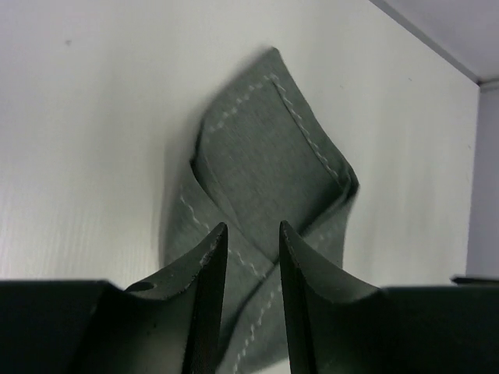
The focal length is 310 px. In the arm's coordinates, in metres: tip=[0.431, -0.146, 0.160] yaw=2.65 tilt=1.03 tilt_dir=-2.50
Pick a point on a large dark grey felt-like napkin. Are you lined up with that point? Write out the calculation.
Large dark grey felt-like napkin: pixel (266, 167)
Spot straight below the gripper: (156, 211)
Offset right in the image ~ 0.120 m
Offset up in the image ~ 0.043 m
Image right, in the arm's axes = (cos(yaw), sin(yaw)) = (cos(2.65), sin(2.65)) = (-0.882, 0.472)
Image up, in the arm's axes = (-sin(yaw), cos(yaw)) = (-0.472, -0.882)
Move = offset right * image right + offset up * image up = 0.120 * (-0.882, 0.472) + 0.043 * (-0.472, -0.882) = (-0.126, 0.019) m
New position = tip + move = (0.431, -0.146) + (-0.126, 0.019) = (0.305, -0.127) m
Length of the move = sqrt((-0.126)**2 + 0.019**2) = 0.127 m
Lined up (within 0.02 m)? 0.127 >= 0.02, so no
